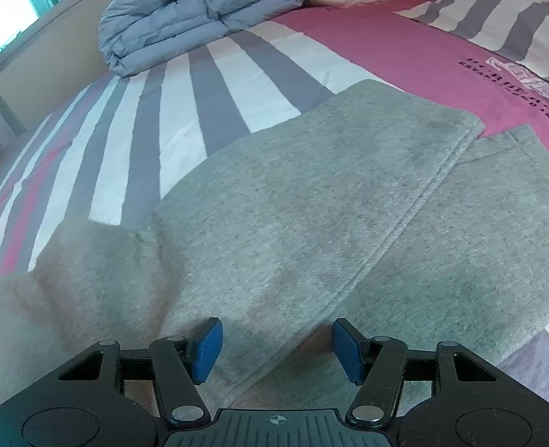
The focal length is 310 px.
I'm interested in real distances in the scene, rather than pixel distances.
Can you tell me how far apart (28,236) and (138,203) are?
22.2 centimetres

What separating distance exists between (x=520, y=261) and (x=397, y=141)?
0.134 m

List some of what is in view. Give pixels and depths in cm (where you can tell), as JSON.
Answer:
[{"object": "striped pillow", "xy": [525, 36]}, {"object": "pants", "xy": [299, 222], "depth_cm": 19.6}]

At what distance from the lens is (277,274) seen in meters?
0.176

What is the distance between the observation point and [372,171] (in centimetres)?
21.4

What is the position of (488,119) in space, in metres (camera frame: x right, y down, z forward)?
(0.198, -0.102, 0.224)

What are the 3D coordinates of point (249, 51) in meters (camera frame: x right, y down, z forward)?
(-0.045, -0.304, 0.480)

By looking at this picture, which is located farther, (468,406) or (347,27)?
(347,27)

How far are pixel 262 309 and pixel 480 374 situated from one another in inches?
4.70

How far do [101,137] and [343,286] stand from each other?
0.462 m

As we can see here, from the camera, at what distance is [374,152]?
22.6 cm

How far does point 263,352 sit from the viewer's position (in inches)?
5.89

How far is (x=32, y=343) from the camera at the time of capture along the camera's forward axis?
0.194 m

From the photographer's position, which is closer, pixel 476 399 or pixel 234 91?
pixel 476 399

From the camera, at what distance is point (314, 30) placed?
48.6 cm

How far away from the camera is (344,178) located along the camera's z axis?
21.5 cm

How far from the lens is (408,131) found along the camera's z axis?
0.765ft

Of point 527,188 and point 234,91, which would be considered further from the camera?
point 234,91
